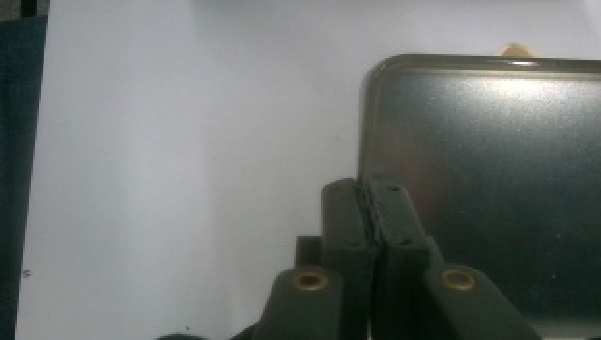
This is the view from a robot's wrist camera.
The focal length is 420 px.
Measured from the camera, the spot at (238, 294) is 17.8 centimetres away.
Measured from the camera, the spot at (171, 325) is 16.8 centimetres away.
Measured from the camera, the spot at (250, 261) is 18.5 centimetres away.
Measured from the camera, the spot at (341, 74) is 24.7 centimetres away.
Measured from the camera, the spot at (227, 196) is 19.9 centimetres away.
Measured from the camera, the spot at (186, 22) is 25.0 centimetres away.
